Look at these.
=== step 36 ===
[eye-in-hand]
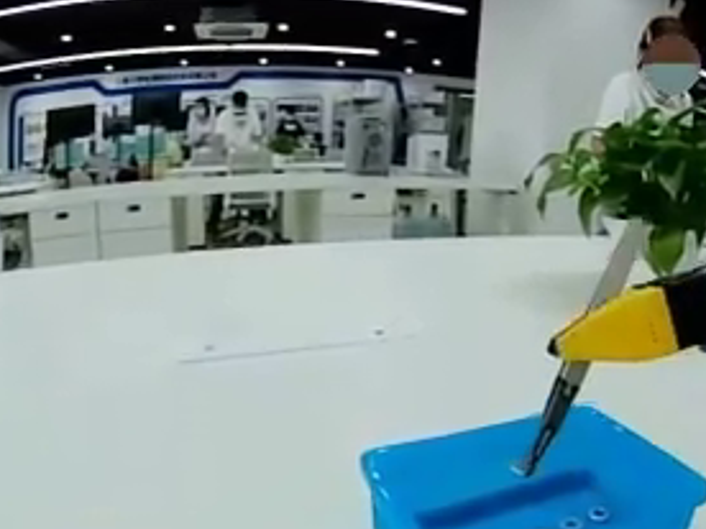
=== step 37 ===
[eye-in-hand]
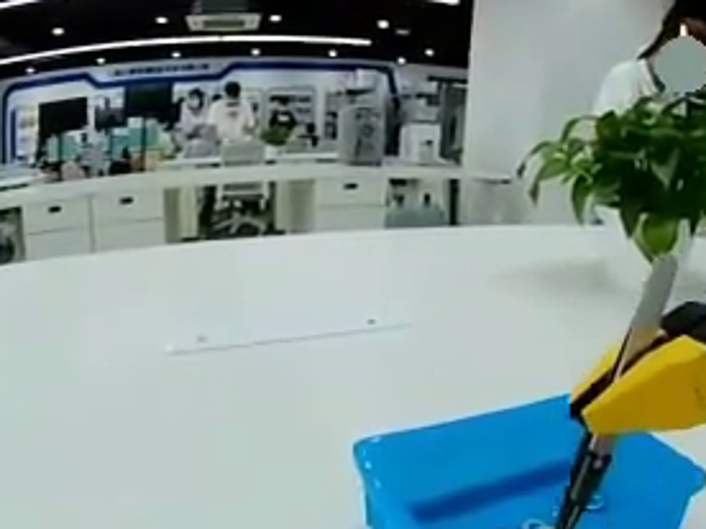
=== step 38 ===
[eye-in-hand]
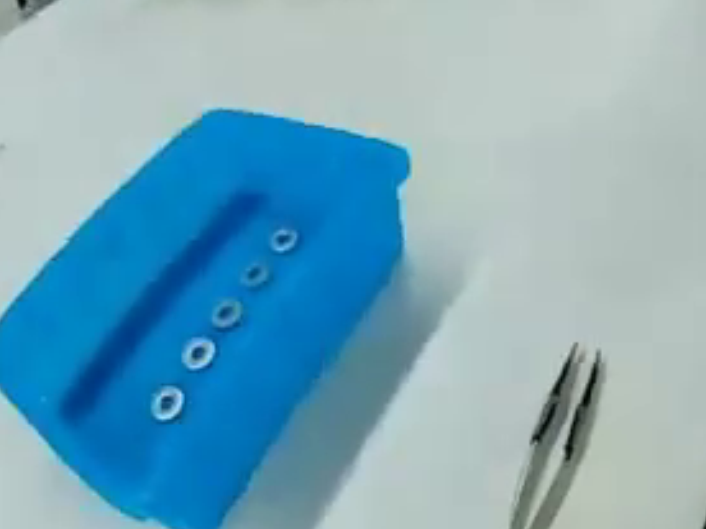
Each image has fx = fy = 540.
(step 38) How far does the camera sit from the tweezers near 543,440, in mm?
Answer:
175 millimetres
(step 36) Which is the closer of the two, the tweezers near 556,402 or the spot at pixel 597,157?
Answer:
the tweezers near 556,402
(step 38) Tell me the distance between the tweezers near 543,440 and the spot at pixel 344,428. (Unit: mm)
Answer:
74 millimetres
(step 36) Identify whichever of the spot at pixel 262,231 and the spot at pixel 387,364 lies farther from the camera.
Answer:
the spot at pixel 262,231
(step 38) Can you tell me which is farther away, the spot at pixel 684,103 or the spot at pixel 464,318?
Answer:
the spot at pixel 684,103
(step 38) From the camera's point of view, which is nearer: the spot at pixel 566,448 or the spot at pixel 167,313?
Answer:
the spot at pixel 566,448
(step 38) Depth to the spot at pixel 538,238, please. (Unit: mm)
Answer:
240 millimetres
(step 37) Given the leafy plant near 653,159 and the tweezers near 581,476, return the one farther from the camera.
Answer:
the leafy plant
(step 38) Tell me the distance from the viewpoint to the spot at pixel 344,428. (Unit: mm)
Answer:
195 millimetres
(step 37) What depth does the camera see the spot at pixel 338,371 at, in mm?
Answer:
504 millimetres
